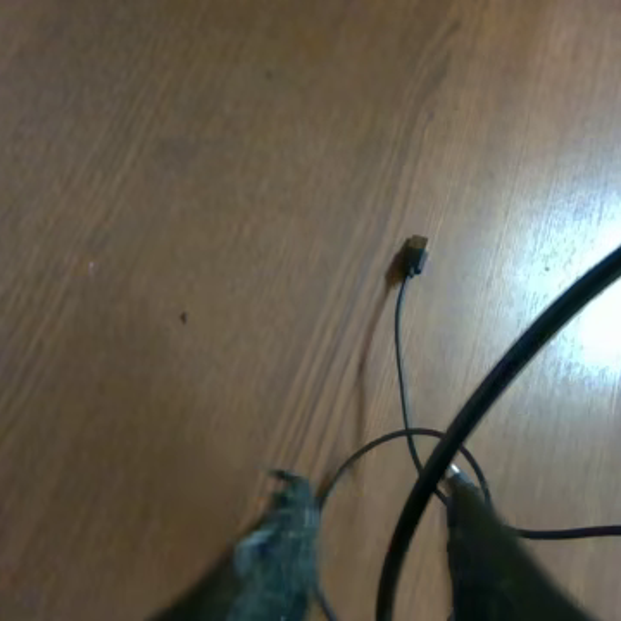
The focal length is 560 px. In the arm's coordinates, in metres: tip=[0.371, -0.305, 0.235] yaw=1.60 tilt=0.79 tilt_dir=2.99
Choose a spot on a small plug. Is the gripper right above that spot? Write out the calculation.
Small plug: at (416, 252)
Spot straight below the gripper: (312, 501)
Error right in the picture ≈ 0.060 m
Error up in the picture ≈ 0.159 m
Picture right, in the arm's axes = (cos(yaw), sin(yaw)) = (cos(1.60), sin(1.60)) = (-0.029, 1.000)
Picture up, in the arm's axes = (-sin(yaw), cos(yaw)) = (-1.000, -0.029)
Move = error right × picture right + error up × picture up = 0.060 × (-0.029, 1.000) + 0.159 × (-1.000, -0.029) = (-0.161, 0.055) m
Goal = tip + move = (0.371, -0.305) + (-0.161, 0.055) = (0.210, -0.250) m
Distance to move = √((-0.161)² + 0.055²) = 0.170 m
Lined up (within 0.02 m)? 0.170 ≥ 0.02, so no
